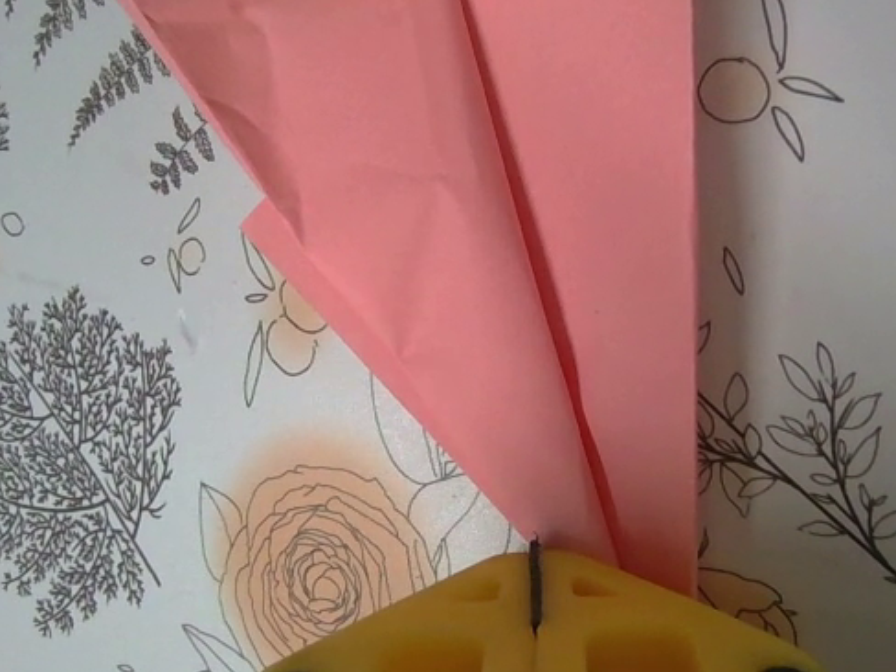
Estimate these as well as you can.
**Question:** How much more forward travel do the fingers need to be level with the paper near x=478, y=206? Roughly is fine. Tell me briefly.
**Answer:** The paper near x=478, y=206: 22 mm.

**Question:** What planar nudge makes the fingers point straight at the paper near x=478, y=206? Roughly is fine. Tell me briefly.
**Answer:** 7 mm to the left and 45 mm up, roughly.

